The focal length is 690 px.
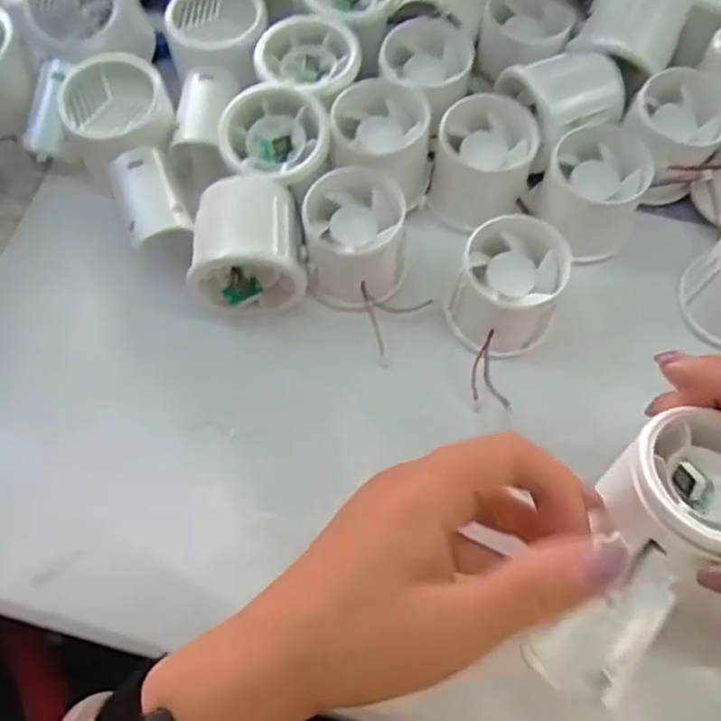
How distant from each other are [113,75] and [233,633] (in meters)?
0.297

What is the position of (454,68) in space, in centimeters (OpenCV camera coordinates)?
(5.4, -16.6, 39.3)

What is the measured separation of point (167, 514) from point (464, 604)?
0.166 meters

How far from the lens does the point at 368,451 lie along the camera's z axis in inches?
13.52

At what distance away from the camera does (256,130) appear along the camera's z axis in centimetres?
36.8

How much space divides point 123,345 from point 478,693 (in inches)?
9.33

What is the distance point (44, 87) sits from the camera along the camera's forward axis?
1.279 ft

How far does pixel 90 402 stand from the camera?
33.2cm

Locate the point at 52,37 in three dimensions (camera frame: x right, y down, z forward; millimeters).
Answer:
(-176, -184, 394)

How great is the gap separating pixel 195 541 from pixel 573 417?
0.631 feet

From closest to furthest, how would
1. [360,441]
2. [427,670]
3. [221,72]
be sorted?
[427,670]
[360,441]
[221,72]

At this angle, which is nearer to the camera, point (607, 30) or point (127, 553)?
point (127, 553)

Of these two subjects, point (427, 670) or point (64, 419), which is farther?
point (64, 419)

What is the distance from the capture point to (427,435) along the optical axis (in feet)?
1.140

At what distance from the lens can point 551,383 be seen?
35.3 cm

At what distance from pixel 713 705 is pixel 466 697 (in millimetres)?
109

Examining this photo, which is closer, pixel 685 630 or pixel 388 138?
pixel 685 630

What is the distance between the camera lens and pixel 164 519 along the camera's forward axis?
324mm

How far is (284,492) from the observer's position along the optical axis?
1.109ft

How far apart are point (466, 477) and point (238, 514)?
13.5 centimetres

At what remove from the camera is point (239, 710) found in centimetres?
21.4

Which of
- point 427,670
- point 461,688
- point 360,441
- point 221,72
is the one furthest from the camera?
point 221,72

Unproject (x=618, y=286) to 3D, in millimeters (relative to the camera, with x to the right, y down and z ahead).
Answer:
(141, -40, 377)
